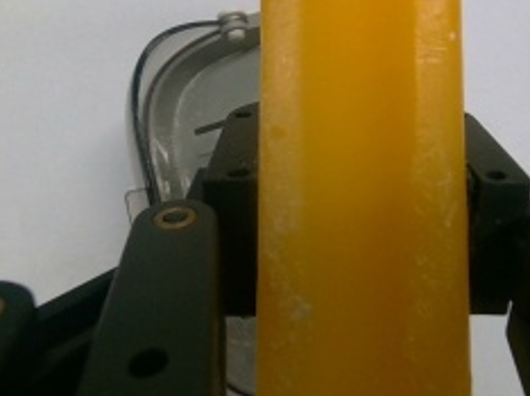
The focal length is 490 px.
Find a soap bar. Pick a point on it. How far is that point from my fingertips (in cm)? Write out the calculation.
Where the fingertips would meet: pixel (358, 162), depth ≈ 11.2 cm
Soap bar: pixel (363, 209), depth ≈ 7.5 cm
Ahead = object depth − fingertip depth = 7.5 − 11.2 = -3.7 cm
Right of the fingertips ≈ -0.3 cm
Down from the fingertips ≈ 0.6 cm
Total distance = √(ahead² + right² + down²) = √((-3.7)² + (-0.3)² + 0.6²) = 3.8 cm
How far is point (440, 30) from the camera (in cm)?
7.8
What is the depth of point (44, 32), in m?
0.206
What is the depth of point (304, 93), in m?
0.077
